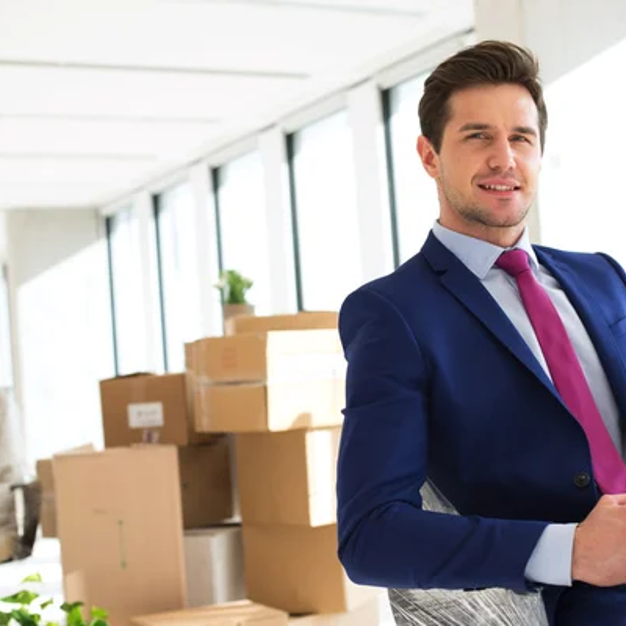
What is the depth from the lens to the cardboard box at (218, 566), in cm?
336.3
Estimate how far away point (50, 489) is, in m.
4.02
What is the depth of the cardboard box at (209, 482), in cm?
351.4
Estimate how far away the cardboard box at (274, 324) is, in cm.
331.1
